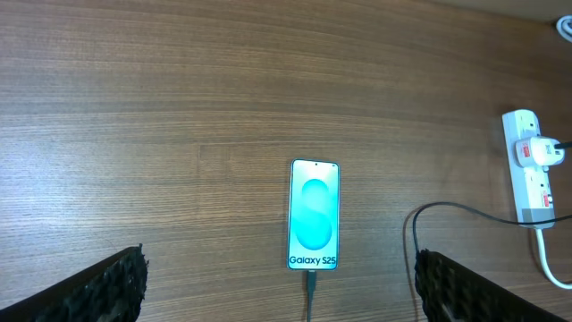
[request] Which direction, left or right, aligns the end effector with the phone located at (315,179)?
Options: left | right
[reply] right
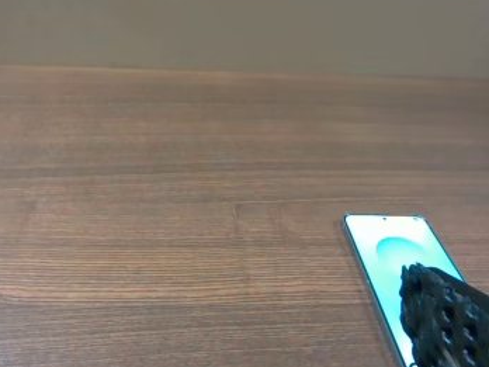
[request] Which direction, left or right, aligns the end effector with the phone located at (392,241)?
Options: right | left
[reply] right
